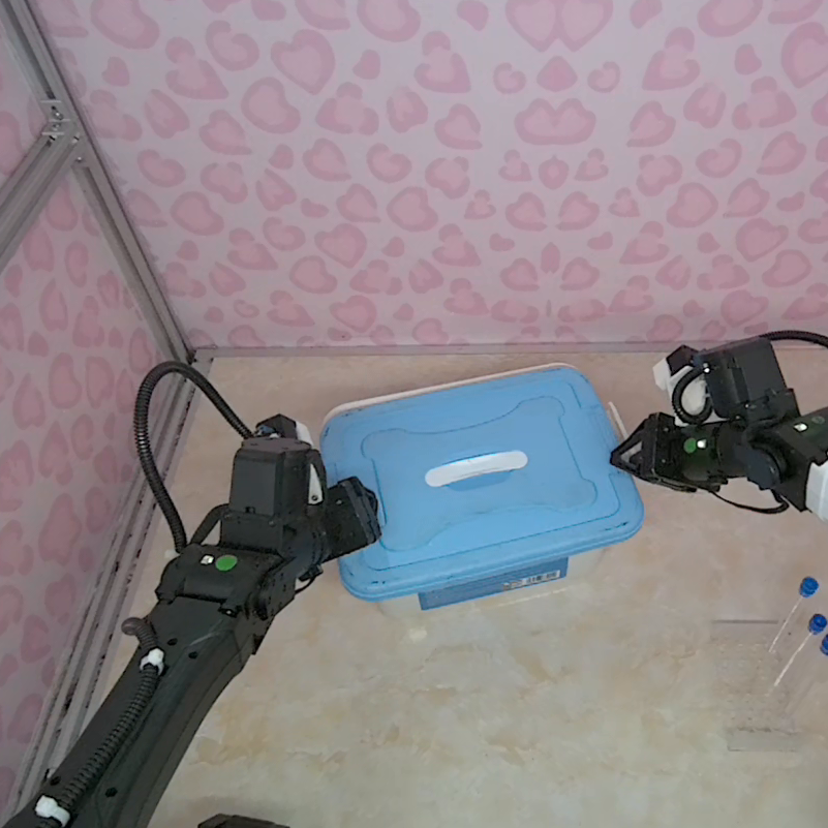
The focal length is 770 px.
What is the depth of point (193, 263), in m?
1.139
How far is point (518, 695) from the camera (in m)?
0.885
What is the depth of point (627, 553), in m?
1.003
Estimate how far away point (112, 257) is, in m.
1.082
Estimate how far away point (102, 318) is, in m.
1.057
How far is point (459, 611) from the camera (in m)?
0.948
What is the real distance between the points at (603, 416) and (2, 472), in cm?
68.1
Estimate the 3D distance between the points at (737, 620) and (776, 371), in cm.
39.8
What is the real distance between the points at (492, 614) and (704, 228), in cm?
61.0
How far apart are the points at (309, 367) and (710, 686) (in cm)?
75.5
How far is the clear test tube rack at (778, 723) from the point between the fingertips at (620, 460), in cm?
33.9
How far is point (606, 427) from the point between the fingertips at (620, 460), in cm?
6.5
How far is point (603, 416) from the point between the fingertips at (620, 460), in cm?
7.6
